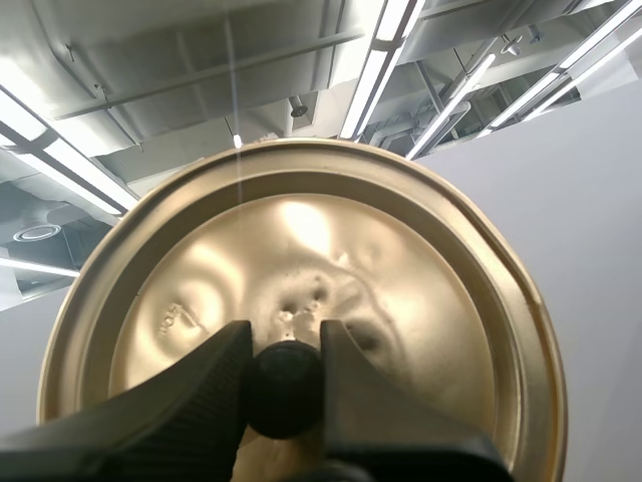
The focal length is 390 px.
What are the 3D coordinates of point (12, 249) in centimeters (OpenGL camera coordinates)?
(-197.0, -8.8, -243.4)

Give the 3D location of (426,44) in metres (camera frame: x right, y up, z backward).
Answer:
(0.558, 1.059, -2.158)

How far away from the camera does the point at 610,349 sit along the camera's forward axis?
51.3cm

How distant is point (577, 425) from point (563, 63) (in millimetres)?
2916

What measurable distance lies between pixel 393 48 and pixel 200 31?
2.524ft

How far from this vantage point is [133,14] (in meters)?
1.365

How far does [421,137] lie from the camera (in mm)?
3156

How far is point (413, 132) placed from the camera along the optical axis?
3312 millimetres

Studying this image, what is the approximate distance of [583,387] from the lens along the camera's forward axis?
0.499 meters

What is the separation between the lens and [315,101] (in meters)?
2.544

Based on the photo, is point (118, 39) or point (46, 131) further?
point (118, 39)

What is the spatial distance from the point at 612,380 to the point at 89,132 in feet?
6.958

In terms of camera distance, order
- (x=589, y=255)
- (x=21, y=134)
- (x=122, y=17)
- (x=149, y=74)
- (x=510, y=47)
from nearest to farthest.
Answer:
(x=589, y=255) < (x=21, y=134) < (x=122, y=17) < (x=149, y=74) < (x=510, y=47)

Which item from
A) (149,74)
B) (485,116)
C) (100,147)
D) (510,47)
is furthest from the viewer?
(485,116)

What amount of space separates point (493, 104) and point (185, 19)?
2921mm

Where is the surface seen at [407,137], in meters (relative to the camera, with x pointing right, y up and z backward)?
(0.689, 0.832, -3.304)

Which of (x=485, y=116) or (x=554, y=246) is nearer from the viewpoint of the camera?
(x=554, y=246)

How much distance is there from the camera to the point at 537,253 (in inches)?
21.86

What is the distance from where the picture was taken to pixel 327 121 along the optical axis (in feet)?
8.933

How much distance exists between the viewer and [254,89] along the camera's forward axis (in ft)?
6.349

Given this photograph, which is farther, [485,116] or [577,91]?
[485,116]

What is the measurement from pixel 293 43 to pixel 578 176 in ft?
4.790

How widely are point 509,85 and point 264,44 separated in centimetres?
240.2
